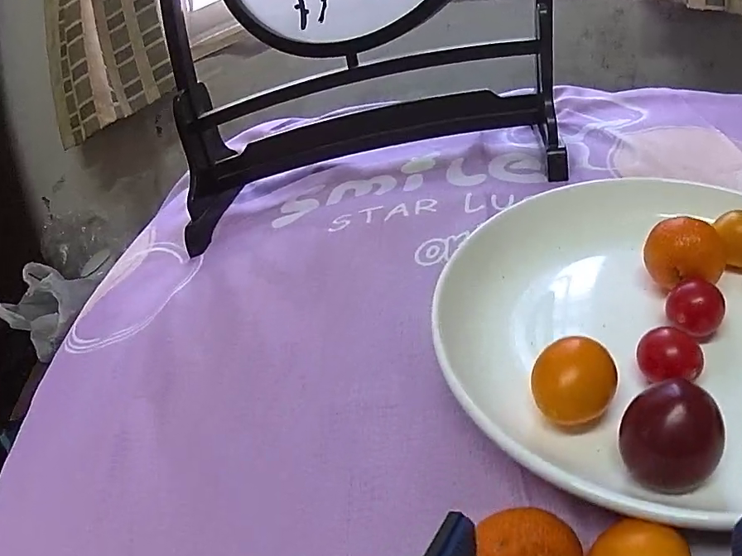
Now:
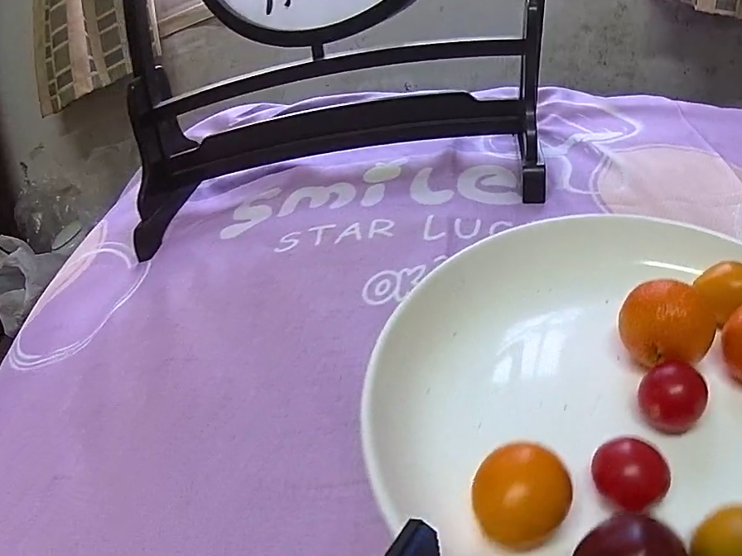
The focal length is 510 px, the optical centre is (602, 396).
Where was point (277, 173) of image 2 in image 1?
[318, 172]
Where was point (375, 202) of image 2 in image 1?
[416, 187]
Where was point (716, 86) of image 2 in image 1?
[715, 79]
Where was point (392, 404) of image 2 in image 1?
[456, 324]
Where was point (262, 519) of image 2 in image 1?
[336, 437]
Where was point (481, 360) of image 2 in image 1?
[527, 297]
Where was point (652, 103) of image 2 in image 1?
[656, 93]
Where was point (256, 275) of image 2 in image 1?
[312, 252]
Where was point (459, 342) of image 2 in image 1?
[507, 283]
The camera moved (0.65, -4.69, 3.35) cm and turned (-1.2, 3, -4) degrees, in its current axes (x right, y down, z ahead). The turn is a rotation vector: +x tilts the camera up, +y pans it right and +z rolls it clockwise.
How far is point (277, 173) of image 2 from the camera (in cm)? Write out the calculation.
Match in image 1: (318, 172)
Lens distortion: too large to triangulate
Depth ≈ 34.8 cm
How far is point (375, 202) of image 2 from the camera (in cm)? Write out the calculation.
Match in image 1: (416, 187)
Lens distortion: too large to triangulate
Depth ≈ 32.2 cm
